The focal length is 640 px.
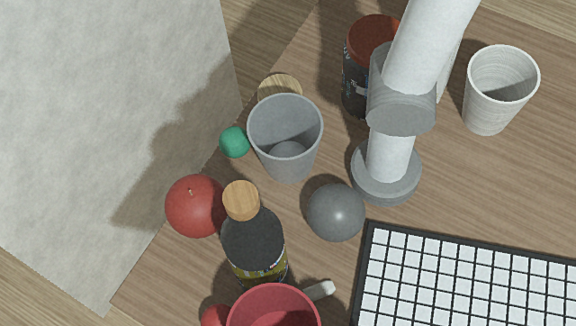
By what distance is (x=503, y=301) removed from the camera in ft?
2.282

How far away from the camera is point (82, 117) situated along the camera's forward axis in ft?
3.351

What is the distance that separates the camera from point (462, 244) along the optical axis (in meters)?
0.727

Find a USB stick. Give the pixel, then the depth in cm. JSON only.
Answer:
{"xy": [319, 290], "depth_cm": 71.6}

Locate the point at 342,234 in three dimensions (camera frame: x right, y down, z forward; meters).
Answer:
(0.059, 0.078, 0.705)

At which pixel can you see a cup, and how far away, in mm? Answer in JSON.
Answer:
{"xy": [285, 135], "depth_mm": 794}

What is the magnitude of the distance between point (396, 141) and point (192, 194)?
0.228m

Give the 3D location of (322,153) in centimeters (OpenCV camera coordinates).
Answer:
(4.3, -1.2, 79.9)

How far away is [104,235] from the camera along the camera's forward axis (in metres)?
1.277

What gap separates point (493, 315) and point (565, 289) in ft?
0.278

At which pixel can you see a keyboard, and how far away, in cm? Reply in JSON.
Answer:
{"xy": [497, 303], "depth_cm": 69.8}

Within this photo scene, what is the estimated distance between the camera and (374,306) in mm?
699

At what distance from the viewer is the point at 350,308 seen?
71.7 cm

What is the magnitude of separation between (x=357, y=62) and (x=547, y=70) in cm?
28.4

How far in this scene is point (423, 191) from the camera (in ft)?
2.531

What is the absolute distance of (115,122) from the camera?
111.8cm
